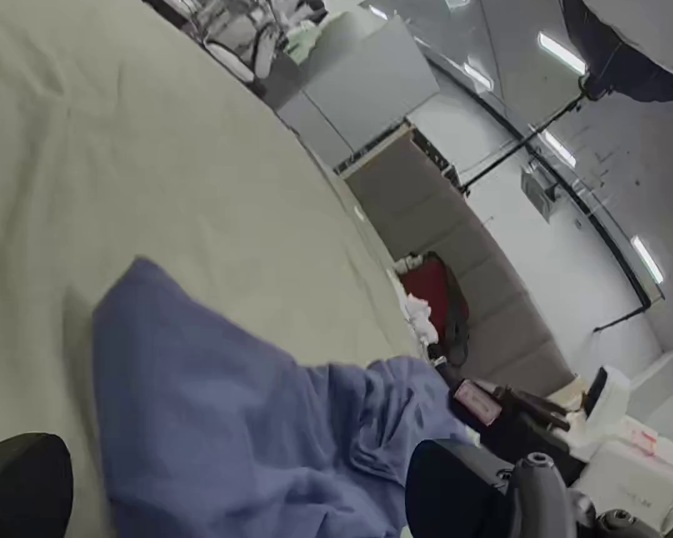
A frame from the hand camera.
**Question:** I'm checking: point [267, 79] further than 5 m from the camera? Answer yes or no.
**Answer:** No

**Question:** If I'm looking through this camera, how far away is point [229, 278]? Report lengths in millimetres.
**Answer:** About 250 mm

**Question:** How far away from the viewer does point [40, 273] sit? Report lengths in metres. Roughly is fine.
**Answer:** About 0.11 m

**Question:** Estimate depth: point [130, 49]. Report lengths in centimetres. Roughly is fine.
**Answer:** About 36 cm

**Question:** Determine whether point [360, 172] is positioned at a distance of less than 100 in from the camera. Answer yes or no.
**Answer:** Yes

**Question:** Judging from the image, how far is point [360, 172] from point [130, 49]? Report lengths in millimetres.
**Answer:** About 1195 mm

